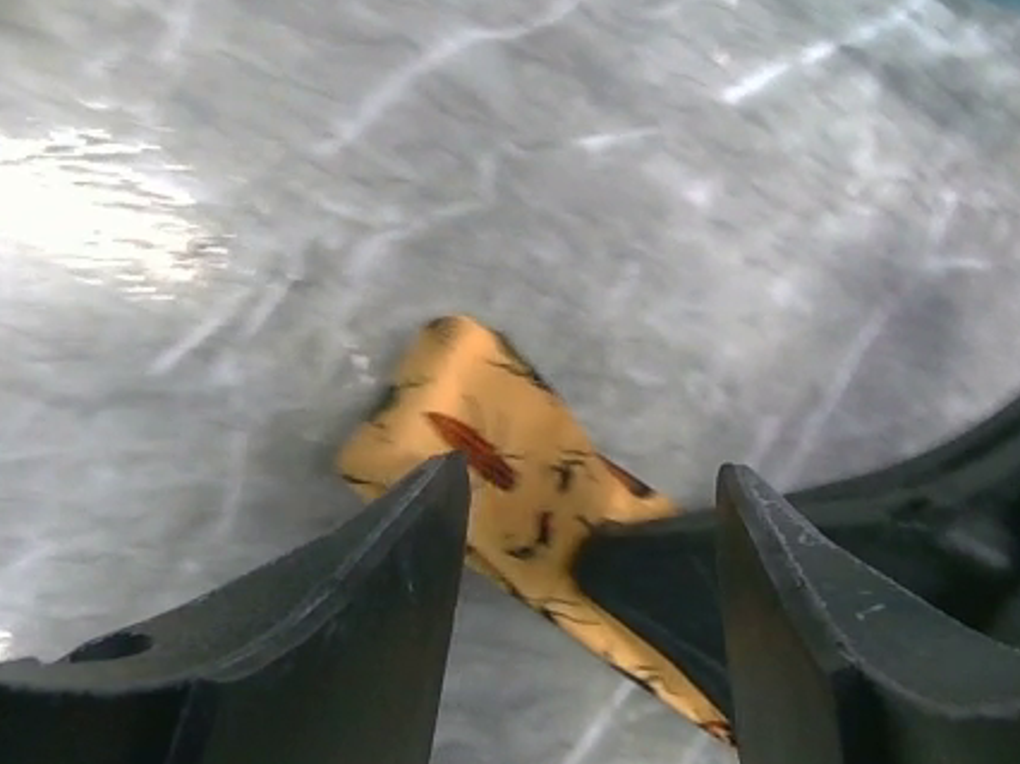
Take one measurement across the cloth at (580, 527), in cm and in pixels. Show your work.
Physical span ≈ 3.8 cm
Edge pixels: (527, 605), (622, 467)
Span in the image = √((622 − 527)² + (605 − 467)²) = 168 px
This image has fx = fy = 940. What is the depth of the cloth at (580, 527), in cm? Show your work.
Depth = focal length × physical span ÷ span in the image = 940 × 3.8 ÷ 168 = 21.3 cm
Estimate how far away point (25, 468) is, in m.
0.170
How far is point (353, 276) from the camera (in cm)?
19.8
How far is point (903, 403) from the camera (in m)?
0.278
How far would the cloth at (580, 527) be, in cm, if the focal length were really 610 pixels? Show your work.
Depth = focal length × physical span ÷ span in the image = 610 × 3.8 ÷ 168 = 13.8 cm
